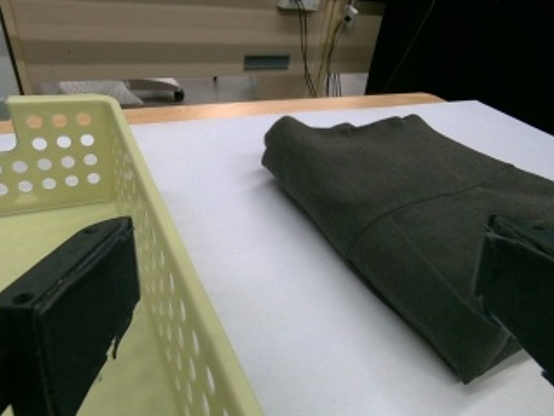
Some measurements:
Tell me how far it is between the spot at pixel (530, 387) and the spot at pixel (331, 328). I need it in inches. 4.5 in.
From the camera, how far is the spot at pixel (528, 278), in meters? 0.075 m.
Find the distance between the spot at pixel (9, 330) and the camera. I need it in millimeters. 57 mm.
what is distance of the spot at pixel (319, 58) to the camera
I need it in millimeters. 1664 mm.
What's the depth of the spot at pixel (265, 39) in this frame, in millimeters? 1516 mm.
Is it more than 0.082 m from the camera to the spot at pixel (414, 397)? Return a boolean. True
